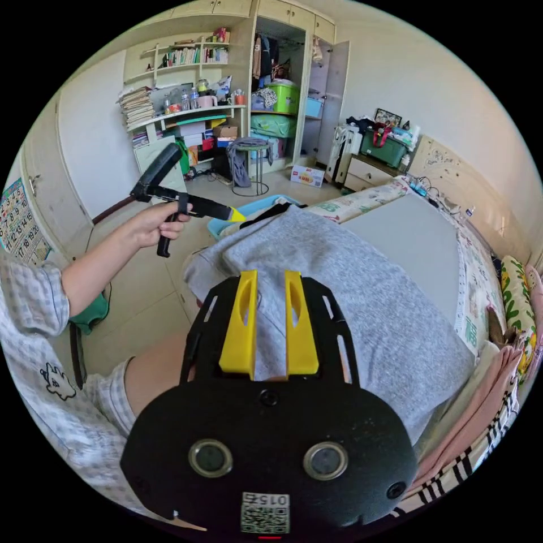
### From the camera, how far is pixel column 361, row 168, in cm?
about 190.2 centimeters

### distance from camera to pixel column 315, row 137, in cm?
about 279.9 centimeters

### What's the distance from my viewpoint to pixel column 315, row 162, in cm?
about 323.3 centimeters

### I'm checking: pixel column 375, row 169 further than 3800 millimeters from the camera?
no

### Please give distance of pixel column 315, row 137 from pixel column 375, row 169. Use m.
about 2.027 meters

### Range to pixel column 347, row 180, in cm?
about 221.7 centimeters

